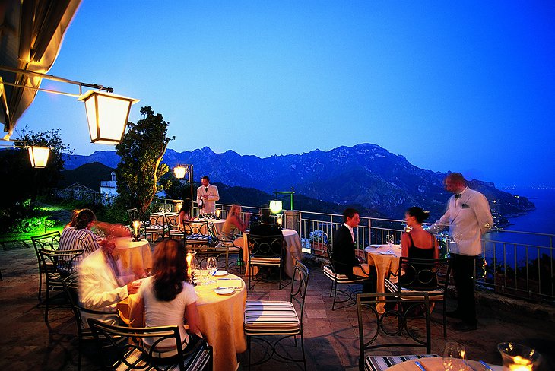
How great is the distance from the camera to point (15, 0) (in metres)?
1.98

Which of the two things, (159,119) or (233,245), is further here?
(159,119)

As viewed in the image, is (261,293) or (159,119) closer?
(261,293)

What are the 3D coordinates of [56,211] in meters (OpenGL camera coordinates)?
(-10.47, -1.24, -14.13)

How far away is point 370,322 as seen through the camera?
402 centimetres

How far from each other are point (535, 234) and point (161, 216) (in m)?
9.36

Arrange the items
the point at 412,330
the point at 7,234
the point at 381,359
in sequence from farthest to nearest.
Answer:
the point at 7,234 > the point at 412,330 > the point at 381,359

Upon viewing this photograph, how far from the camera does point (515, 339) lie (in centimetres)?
356

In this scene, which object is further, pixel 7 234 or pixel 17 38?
pixel 7 234

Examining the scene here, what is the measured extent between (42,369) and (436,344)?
4.23 m

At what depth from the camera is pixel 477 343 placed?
3477 millimetres

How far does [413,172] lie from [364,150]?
1166cm

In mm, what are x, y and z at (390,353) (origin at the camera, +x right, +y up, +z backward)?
(1236, -1836, -3264)

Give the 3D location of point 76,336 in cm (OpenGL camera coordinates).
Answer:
(-246, -184, -364)

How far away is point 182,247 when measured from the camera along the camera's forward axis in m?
2.33

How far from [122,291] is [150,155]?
33.8 ft

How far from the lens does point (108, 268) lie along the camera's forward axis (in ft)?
9.53

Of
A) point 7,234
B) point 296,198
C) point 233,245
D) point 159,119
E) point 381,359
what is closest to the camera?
point 381,359

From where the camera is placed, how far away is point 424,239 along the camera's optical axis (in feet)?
12.5

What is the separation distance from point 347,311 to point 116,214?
1237cm

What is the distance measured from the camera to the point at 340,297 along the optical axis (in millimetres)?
4953

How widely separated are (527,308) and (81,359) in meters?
5.67

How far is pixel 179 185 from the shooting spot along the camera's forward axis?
18.2 m
